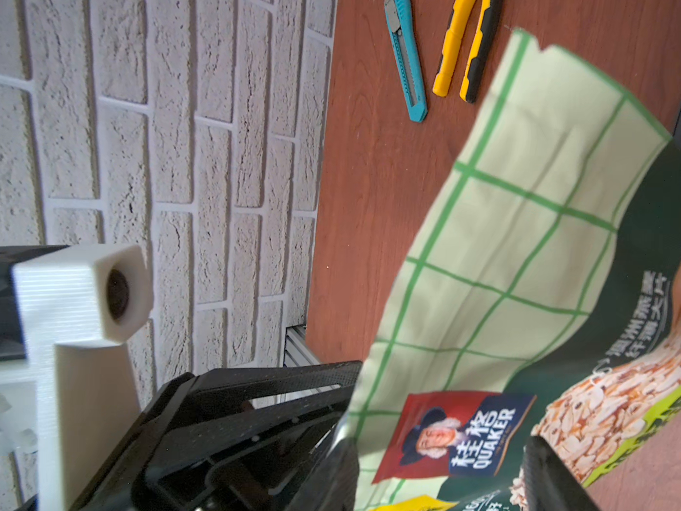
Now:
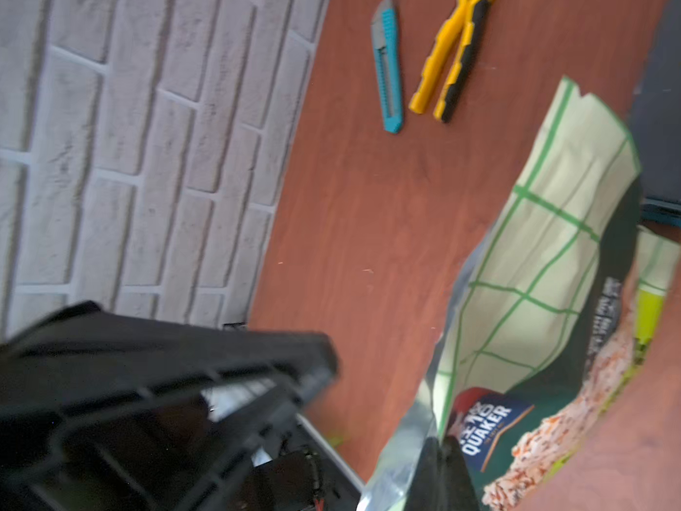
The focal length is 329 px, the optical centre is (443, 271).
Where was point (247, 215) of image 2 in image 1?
[292, 223]
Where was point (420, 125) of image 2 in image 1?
[446, 109]
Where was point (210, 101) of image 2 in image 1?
[243, 119]
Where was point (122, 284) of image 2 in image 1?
[195, 303]
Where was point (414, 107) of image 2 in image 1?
[437, 90]
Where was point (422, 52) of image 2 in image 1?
[441, 27]
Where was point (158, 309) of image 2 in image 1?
[228, 321]
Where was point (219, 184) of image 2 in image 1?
[263, 198]
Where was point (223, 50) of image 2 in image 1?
[247, 65]
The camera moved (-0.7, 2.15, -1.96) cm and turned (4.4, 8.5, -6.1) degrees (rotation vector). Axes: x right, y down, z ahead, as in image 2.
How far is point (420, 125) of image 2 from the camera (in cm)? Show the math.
Match in image 1: (446, 109)
Lens distortion: small, but non-square pixels can throw off triangulation
Depth by eye ≈ 37.5 cm
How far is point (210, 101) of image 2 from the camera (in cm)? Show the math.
Match in image 1: (243, 119)
Lens distortion: small, but non-square pixels can throw off triangulation
Depth by eye ≈ 47.2 cm
